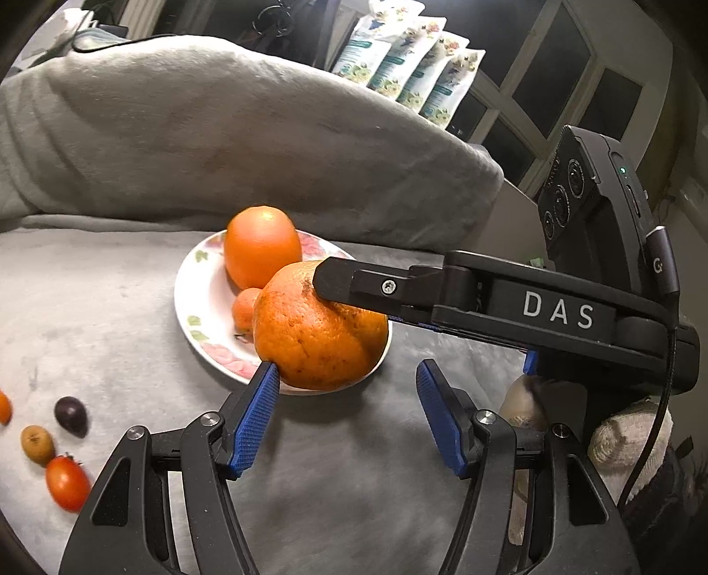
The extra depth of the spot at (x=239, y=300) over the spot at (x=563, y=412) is 10.5 centimetres.
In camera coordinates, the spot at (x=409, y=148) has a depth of 28.9 centimetres.
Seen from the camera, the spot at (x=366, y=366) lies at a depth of 13.8 centimetres.
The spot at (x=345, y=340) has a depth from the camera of 12.6 centimetres.
